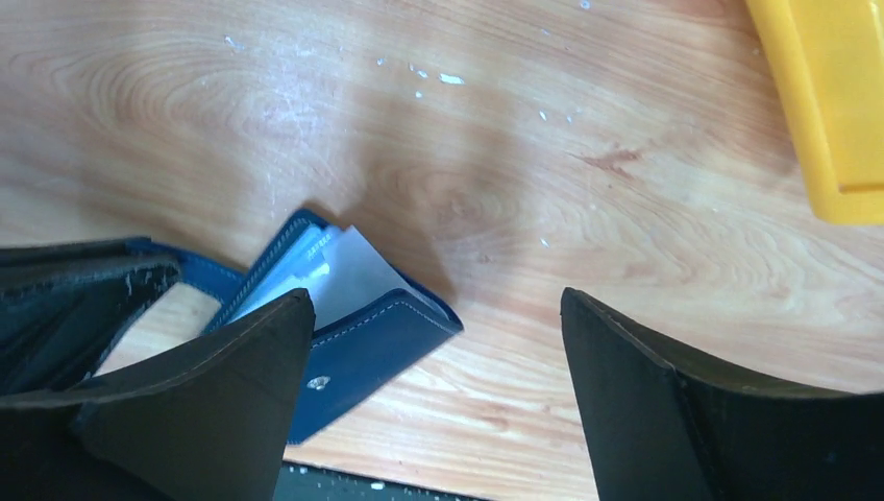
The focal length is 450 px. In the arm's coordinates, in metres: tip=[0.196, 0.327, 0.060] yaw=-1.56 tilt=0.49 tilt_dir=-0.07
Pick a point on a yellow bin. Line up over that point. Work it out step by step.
Yellow bin: pixel (820, 33)
Spot straight below the gripper: (420, 247)
Gap right in the picture: about 0.120 m
Gap up in the picture: about 0.081 m
Picture right, in the arm's axes = (cos(yaw), sin(yaw)) = (cos(-1.56), sin(-1.56)) = (0.011, -1.000)
Picture up, in the arm's axes = (-sin(yaw), cos(yaw)) = (1.000, 0.011)
Move = gap right * picture right + gap up * picture up = 0.120 * (0.011, -1.000) + 0.081 * (1.000, 0.011) = (0.082, -0.119) m
New position = tip + move = (0.196, 0.327) + (0.082, -0.119) = (0.278, 0.208) m
Distance to move = sqrt(0.082^2 + (-0.119)^2) = 0.145 m
Lined up before the move (within 0.02 m)? 0.145 >= 0.02, so no
